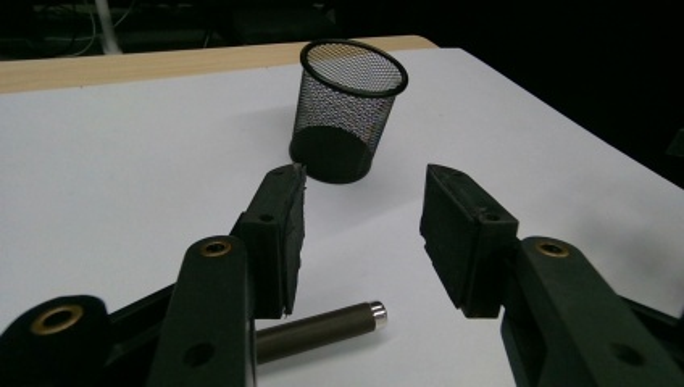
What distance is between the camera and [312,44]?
0.292 m

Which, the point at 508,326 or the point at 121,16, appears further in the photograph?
the point at 121,16

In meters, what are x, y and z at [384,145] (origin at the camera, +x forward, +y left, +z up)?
(0.384, -0.049, 0.051)

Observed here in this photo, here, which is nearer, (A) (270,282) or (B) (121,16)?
(A) (270,282)

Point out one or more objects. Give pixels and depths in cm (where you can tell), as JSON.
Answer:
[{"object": "black mesh cup", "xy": [347, 113]}, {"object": "pen", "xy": [323, 328], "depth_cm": 21.2}]

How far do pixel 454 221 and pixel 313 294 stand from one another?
0.176 metres

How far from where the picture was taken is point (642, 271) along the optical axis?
1.106 feet

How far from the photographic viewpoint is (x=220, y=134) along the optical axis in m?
0.339

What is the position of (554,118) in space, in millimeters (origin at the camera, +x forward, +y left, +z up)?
(529, -326, 113)

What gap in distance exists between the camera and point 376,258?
0.911 feet

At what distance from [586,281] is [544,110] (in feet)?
1.876

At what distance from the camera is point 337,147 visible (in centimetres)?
29.9

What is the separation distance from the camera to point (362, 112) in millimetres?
273

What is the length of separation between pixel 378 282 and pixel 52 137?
0.291m

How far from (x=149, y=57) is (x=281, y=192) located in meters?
0.446

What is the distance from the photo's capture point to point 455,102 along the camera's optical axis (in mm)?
493

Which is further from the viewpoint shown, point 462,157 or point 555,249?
point 462,157

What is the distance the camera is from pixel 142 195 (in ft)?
0.878
